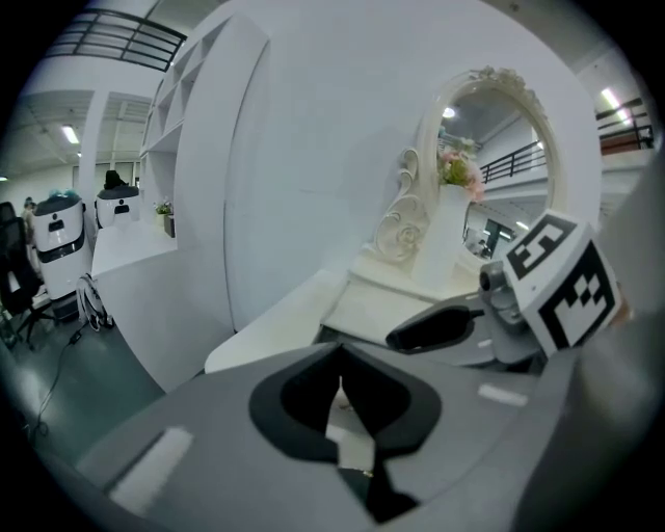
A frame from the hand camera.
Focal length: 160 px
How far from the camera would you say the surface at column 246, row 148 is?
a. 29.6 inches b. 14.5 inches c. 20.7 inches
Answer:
c.
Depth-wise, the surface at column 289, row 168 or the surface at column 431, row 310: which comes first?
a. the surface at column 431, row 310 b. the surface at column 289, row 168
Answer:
a.
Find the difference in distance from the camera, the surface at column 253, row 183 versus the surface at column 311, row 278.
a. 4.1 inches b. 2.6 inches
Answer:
a.
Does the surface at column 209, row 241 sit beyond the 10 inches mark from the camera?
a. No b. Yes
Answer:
b.
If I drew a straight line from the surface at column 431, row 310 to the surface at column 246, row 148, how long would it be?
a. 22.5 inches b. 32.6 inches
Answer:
b.
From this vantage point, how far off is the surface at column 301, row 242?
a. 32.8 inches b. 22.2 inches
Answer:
b.
